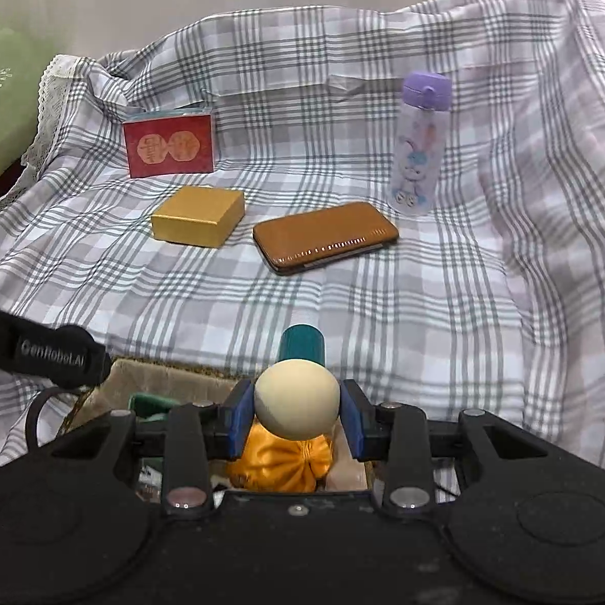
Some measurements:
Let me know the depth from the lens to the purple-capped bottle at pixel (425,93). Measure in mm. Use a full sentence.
Seen from the camera, the purple-capped bottle at pixel (425,93) lies at a depth of 370 mm.

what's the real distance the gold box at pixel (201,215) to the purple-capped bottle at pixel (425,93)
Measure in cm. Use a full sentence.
Measured in 3D, the distance from the gold box at pixel (201,215) to the purple-capped bottle at pixel (425,93) is 28.8 cm.

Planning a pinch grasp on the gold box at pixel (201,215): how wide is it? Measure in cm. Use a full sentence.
The real width of the gold box at pixel (201,215) is roughly 10.1 cm.

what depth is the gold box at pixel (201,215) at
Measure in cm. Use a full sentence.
The z-distance from the camera to the gold box at pixel (201,215) is 40.8 cm.

